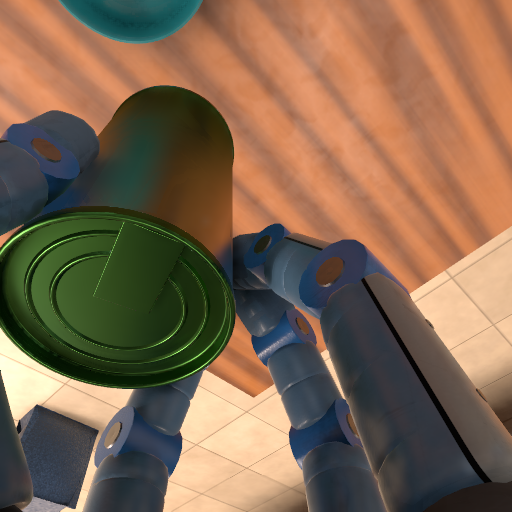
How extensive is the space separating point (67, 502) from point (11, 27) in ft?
6.53

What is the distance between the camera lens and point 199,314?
0.10 meters

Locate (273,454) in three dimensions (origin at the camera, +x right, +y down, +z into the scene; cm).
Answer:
(10.2, 116.0, 229.8)

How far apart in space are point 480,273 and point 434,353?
180.2cm

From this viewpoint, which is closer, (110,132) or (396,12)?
(110,132)

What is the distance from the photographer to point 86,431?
78.82 inches

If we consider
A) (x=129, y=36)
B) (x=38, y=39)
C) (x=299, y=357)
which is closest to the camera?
(x=299, y=357)

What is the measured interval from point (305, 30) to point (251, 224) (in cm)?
22.0

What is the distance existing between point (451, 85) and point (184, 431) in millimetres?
2117

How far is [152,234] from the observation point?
0.08 meters

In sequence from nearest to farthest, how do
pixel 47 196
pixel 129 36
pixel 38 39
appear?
pixel 47 196
pixel 129 36
pixel 38 39

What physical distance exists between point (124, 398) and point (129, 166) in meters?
2.06

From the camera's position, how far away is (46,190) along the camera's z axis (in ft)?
0.27

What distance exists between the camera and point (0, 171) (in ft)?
0.23

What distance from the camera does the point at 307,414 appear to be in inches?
4.49

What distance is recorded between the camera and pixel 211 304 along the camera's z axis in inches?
3.92

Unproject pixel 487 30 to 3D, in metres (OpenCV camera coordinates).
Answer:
(0.230, -0.224, 0.391)

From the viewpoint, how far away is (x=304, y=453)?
0.11 meters

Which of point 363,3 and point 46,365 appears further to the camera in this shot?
point 363,3

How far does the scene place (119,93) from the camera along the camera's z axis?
0.40m

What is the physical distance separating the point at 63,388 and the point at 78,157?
2.06 metres

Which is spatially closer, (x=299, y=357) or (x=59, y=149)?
(x=59, y=149)

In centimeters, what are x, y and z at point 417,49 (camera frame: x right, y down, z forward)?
(16.3, -20.8, 39.6)
